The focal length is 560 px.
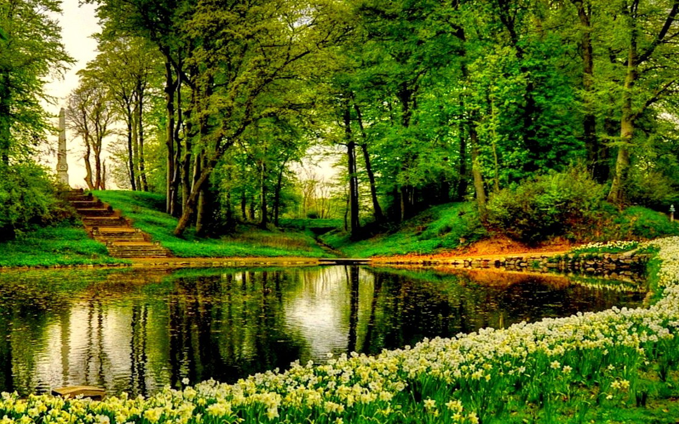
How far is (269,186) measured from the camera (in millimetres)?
47085

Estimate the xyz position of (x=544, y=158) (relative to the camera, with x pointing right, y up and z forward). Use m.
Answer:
(11.20, 2.87, 32.33)

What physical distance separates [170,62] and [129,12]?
140 inches

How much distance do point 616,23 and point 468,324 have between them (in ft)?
71.6

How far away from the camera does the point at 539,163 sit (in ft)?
104

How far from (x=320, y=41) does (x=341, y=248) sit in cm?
1371

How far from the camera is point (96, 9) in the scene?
32.3 metres

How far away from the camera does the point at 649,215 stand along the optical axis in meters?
27.1

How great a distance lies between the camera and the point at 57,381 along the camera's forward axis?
809 cm

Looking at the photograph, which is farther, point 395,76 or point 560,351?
point 395,76

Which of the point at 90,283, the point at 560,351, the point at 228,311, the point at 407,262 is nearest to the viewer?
the point at 560,351

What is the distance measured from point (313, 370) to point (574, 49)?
31.8m

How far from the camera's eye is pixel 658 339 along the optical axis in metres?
8.28

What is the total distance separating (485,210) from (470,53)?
8.92 meters

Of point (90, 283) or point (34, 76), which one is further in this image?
point (34, 76)

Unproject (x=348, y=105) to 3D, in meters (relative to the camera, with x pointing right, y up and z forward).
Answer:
(0.46, 6.77, 37.08)

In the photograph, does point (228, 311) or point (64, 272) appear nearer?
point (228, 311)

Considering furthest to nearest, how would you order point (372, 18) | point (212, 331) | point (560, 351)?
1. point (372, 18)
2. point (212, 331)
3. point (560, 351)

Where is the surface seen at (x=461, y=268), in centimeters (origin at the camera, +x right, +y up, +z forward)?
(540, -256, 2556)

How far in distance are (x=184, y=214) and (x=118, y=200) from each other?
13.4 metres

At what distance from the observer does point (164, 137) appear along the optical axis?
1591 inches

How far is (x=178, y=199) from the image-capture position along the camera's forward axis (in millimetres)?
39177

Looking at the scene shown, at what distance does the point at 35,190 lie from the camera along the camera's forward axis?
28114 mm
